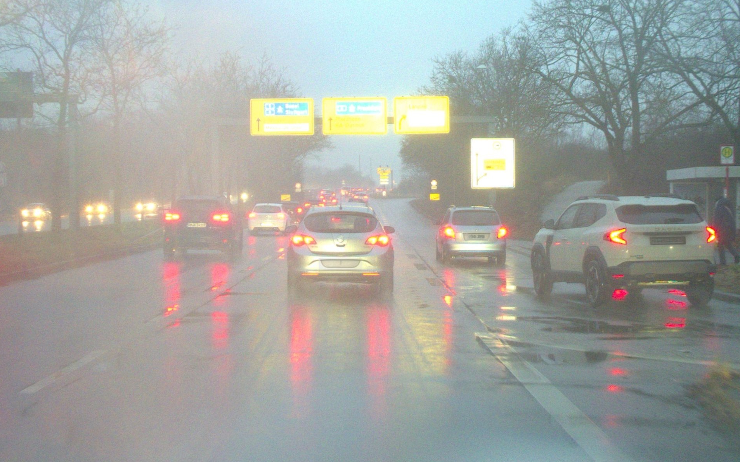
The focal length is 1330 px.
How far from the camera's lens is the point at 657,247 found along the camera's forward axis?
18.6 meters

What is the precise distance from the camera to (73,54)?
4764 cm

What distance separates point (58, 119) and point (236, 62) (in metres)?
25.9

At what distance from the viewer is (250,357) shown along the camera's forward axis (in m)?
72.8

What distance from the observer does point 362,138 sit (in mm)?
72843

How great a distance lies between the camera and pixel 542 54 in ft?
237

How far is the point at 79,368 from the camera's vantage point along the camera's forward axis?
12.2 metres

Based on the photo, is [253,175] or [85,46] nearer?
[85,46]

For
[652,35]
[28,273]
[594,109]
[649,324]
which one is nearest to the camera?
[649,324]

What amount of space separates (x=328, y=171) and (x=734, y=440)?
6461cm

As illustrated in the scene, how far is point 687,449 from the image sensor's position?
843cm

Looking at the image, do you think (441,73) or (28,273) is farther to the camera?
(441,73)

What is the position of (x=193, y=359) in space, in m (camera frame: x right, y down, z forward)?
(-9.58, 6.96, 72.39)

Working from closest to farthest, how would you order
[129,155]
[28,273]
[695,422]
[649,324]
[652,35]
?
[695,422] → [649,324] → [28,273] → [652,35] → [129,155]

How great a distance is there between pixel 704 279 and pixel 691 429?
9835 millimetres

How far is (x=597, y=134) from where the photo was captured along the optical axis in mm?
72251

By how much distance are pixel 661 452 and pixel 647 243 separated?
10.4m

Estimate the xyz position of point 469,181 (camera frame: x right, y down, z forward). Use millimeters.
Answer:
(5480, -2718, 72997)

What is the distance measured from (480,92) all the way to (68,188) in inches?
1229

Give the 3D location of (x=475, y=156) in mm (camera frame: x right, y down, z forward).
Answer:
(5776, -4058, 72989)

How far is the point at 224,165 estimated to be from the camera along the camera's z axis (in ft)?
238

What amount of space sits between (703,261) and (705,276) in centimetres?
20

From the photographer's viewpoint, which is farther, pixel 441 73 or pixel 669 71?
pixel 441 73
